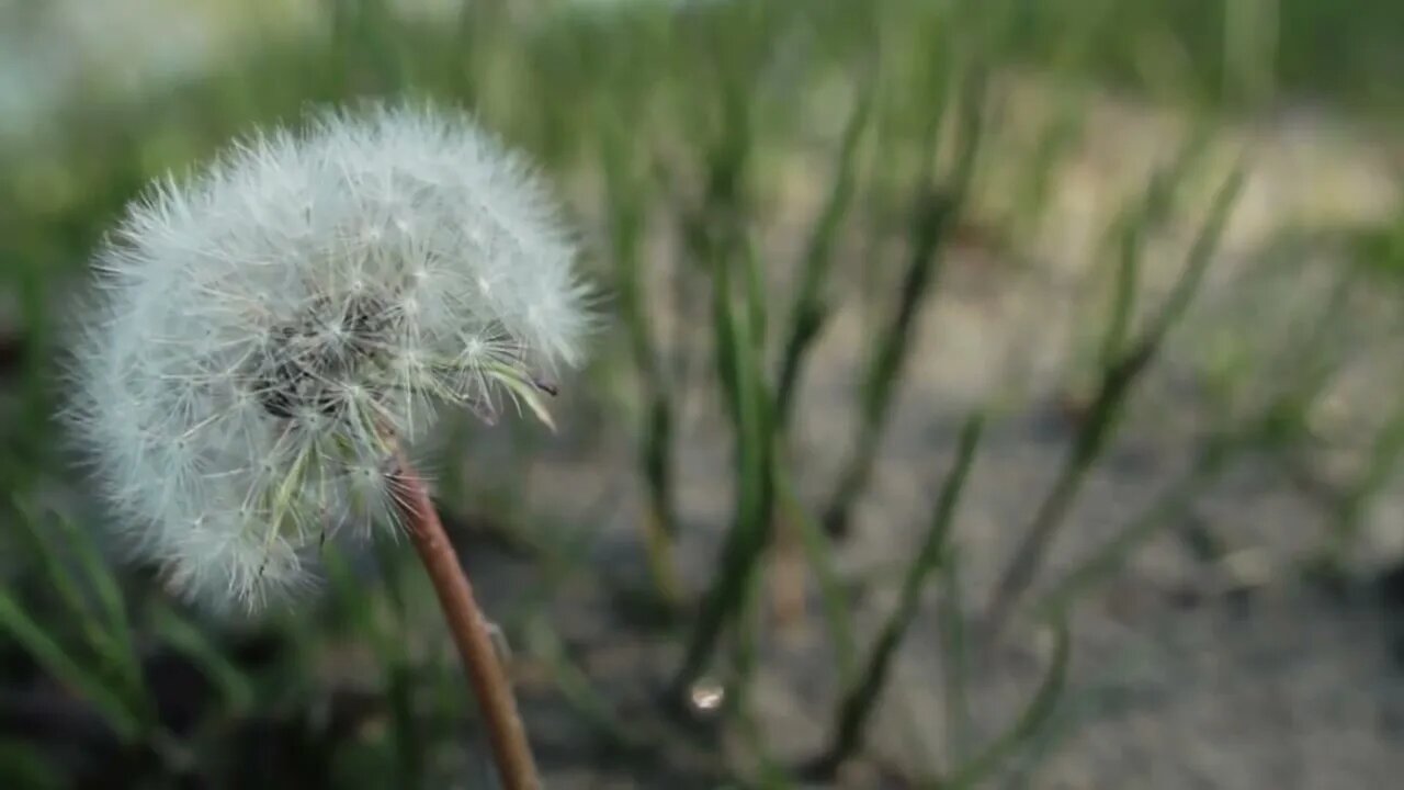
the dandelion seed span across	4.0 centimeters
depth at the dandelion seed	14.9 centimeters
